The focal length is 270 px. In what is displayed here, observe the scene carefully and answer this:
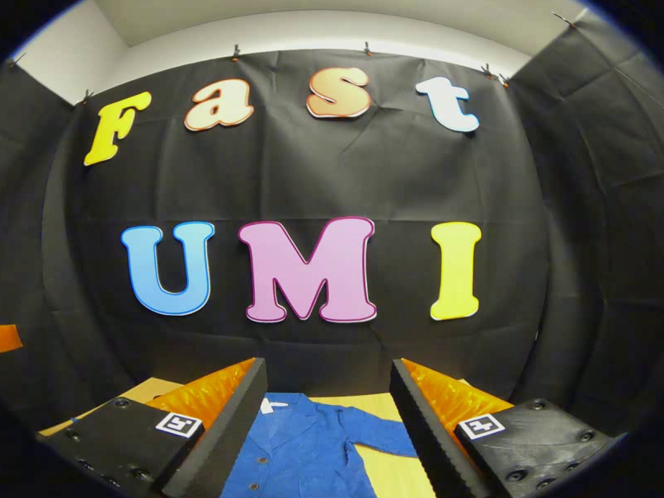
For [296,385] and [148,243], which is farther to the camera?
[296,385]

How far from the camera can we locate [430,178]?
2.240ft

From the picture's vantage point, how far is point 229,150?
666 millimetres

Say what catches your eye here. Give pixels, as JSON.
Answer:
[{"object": "table", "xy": [412, 482]}]

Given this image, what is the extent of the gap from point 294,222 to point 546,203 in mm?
851

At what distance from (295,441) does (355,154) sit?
85.5cm

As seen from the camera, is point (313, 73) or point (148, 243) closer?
point (148, 243)

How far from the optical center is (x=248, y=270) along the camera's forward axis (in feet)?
2.172

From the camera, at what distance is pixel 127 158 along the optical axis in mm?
620

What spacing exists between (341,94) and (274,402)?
3.579 ft

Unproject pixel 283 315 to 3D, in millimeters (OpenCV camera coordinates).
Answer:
(-127, 198, 667)

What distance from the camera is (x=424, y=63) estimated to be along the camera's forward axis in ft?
2.393

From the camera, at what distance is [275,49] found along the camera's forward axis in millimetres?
732

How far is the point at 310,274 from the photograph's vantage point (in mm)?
659

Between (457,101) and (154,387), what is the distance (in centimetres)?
153.4

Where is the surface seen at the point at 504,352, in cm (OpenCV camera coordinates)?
(58.6, 40.0, 69.3)

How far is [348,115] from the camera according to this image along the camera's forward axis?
2.281ft
